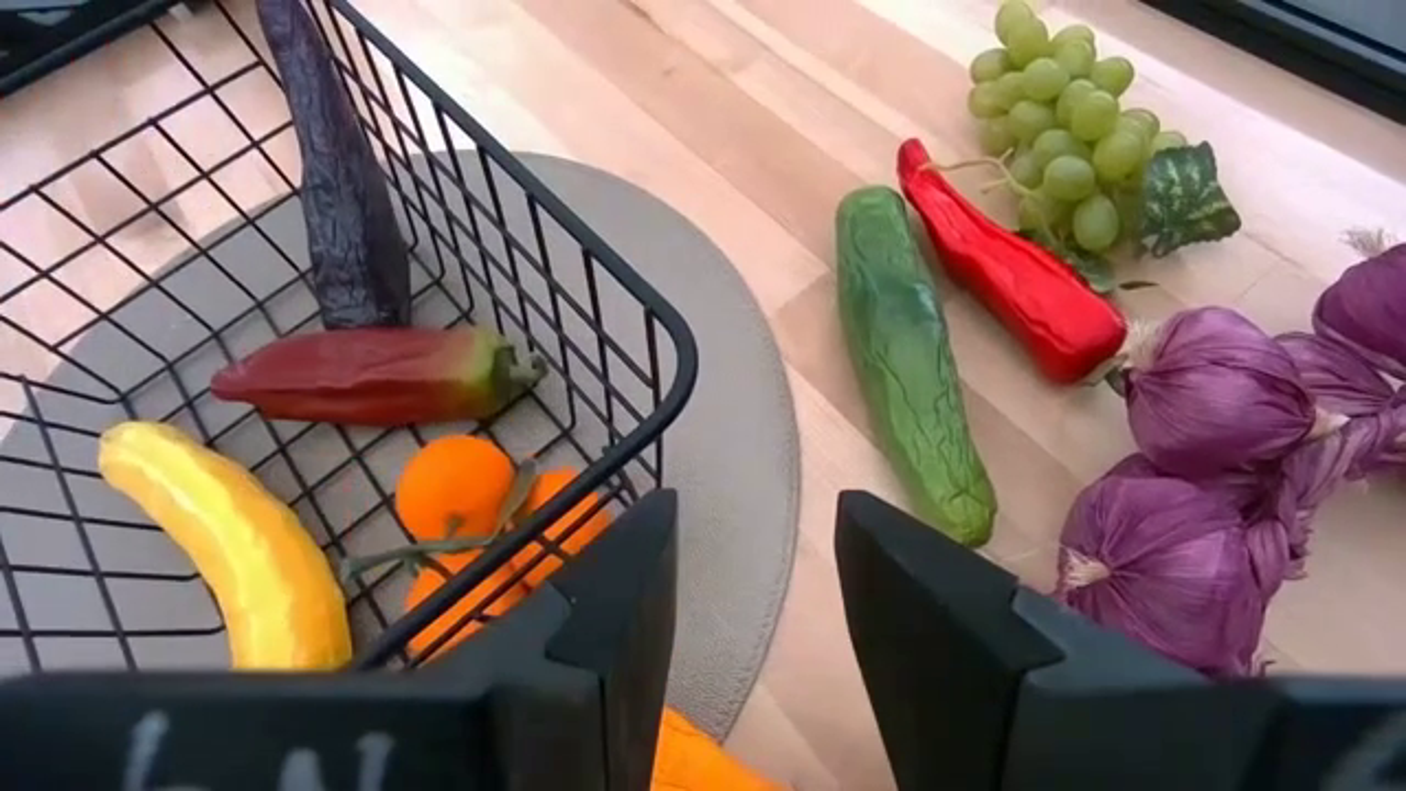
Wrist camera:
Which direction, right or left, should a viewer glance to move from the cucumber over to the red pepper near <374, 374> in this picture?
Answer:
left
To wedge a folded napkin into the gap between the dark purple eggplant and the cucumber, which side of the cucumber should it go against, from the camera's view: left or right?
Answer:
left
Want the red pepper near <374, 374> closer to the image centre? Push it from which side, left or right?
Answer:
left
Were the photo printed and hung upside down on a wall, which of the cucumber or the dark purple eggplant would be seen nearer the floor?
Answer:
the dark purple eggplant
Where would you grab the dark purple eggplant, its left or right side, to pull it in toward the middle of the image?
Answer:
right
